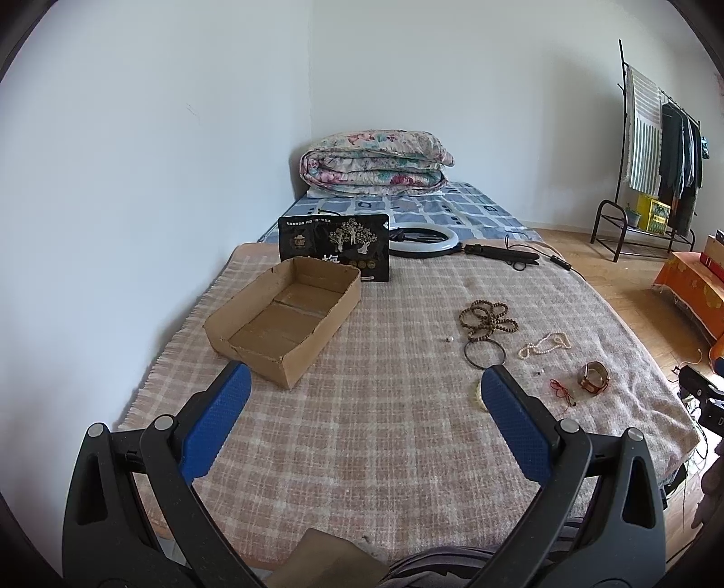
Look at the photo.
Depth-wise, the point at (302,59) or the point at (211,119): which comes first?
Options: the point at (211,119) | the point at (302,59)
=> the point at (211,119)
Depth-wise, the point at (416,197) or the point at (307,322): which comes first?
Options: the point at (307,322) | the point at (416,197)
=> the point at (307,322)
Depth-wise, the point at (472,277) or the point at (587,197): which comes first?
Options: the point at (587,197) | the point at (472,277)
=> the point at (472,277)
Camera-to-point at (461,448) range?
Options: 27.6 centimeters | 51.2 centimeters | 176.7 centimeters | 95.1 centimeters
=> 27.6 centimeters
